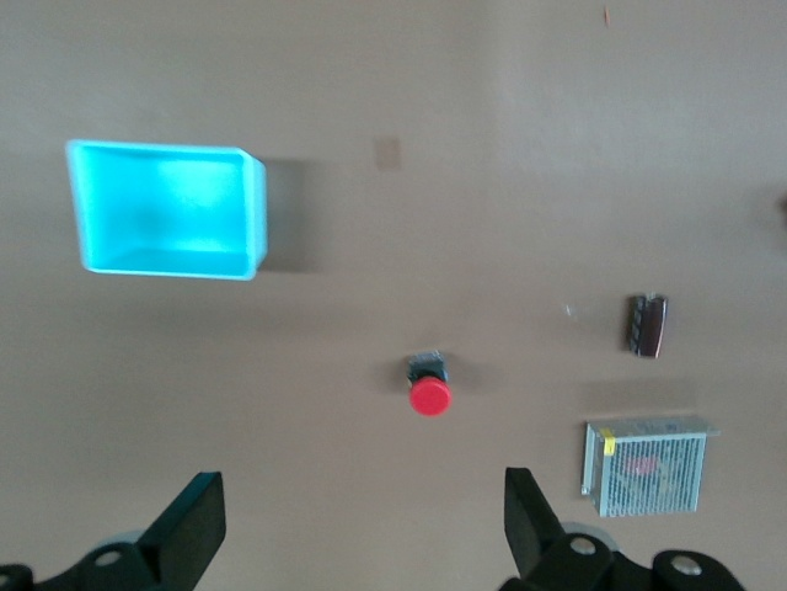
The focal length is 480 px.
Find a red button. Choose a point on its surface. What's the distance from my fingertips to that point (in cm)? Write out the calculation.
Where the fingertips would meet: at (367, 481), depth ~ 16.4 cm
Red button: at (431, 393), depth ~ 44.0 cm
Forward = object depth - fingertip depth = 44.0 - 16.4 = 27.6 cm
Right of the fingertips ~ 4.1 cm
Down from the fingertips ~ 2.3 cm
Total distance = sqrt(forward**2 + right**2 + down**2) = sqrt(27.6**2 + 4.1**2 + 2.3**2) = 28.0 cm
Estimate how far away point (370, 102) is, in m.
0.439
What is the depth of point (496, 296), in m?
0.493
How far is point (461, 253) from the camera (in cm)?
48.0
